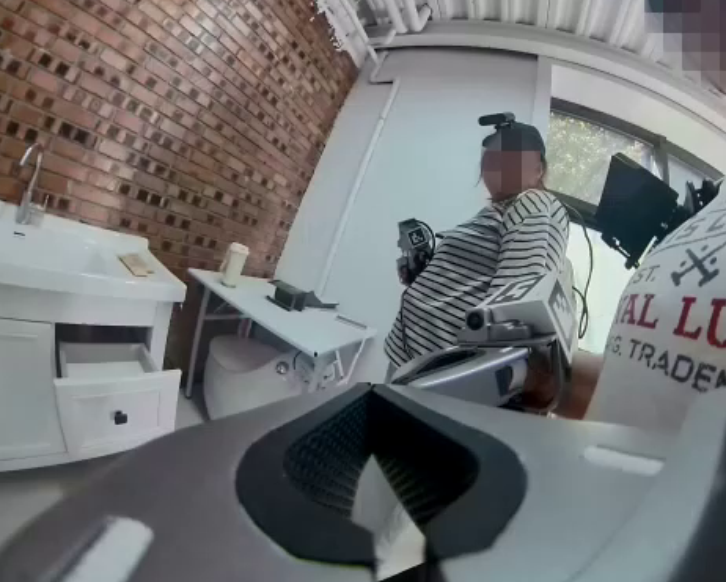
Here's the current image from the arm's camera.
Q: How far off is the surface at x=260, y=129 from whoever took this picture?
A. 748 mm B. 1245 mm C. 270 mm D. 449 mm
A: B.
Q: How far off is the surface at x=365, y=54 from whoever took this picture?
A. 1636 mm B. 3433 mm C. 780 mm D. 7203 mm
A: A.
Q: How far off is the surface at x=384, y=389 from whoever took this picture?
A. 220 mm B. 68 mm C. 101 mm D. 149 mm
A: C.
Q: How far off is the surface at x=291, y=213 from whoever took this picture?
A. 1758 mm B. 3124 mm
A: A.
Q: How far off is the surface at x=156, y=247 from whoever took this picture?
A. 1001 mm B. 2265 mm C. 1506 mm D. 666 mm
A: A.
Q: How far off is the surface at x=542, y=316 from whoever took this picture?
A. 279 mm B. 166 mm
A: B.
